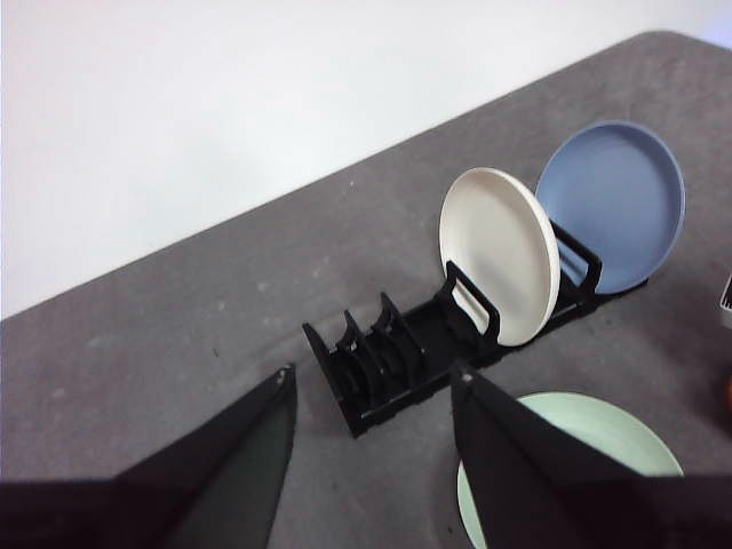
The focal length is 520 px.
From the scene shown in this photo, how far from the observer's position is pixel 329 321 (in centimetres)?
69.9

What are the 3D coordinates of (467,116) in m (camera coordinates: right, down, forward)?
(0.174, -0.300, 0.980)

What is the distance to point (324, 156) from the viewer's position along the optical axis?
91.9 cm

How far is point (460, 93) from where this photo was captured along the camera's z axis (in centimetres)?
96.1

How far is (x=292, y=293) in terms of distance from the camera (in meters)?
0.750

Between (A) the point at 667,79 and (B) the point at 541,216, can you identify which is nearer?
(B) the point at 541,216

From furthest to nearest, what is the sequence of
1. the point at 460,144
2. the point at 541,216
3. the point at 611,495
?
the point at 460,144 → the point at 541,216 → the point at 611,495

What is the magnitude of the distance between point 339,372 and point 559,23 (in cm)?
77.0

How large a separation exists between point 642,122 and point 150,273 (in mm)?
838

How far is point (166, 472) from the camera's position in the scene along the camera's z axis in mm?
81

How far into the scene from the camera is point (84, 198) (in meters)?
0.786

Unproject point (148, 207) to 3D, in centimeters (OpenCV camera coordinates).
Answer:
(-36.4, -10.9, 83.7)

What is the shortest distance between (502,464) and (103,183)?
0.830m

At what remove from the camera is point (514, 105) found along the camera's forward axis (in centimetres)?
96.9

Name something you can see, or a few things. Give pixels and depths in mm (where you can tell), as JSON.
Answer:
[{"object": "blue plate", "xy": [613, 199], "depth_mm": 613}, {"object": "rack", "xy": [424, 349]}]

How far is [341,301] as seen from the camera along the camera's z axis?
0.721m

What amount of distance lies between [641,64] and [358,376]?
82.0 cm

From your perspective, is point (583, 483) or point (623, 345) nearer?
point (583, 483)
